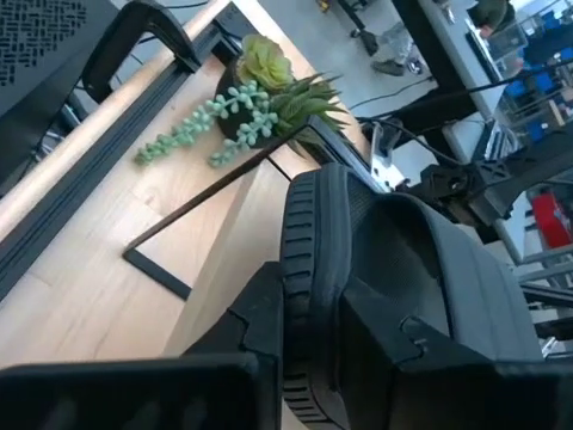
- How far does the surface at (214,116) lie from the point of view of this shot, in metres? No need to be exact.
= 0.37
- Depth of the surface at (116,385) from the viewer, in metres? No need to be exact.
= 0.03
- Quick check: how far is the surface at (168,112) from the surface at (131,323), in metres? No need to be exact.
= 0.20
